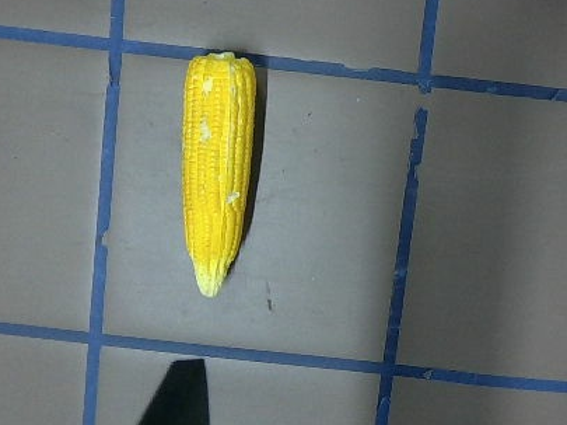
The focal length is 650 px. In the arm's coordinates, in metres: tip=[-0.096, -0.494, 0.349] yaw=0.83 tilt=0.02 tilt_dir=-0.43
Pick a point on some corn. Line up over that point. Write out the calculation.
Corn: at (220, 86)
Going straight down, the gripper lands at: (363, 156)
Error right in the picture ≈ -0.102 m
Error up in the picture ≈ 0.058 m
Picture right, in the arm's axes = (cos(yaw), sin(yaw)) = (cos(0.83), sin(0.83)) = (0.675, 0.738)
Picture up, in the arm's axes = (-sin(yaw), cos(yaw)) = (-0.738, 0.675)
Move = error right · picture right + error up · picture up = -0.102 · (0.675, 0.738) + 0.058 · (-0.738, 0.675) = (-0.112, -0.036) m
New position = tip + move = (-0.096, -0.494) + (-0.112, -0.036) = (-0.208, -0.530) m
Length of the move = √((-0.112)² + (-0.036)²) = 0.118 m
Lined up to begin with (within 0.02 m)? 0.118 ≥ 0.02, so no
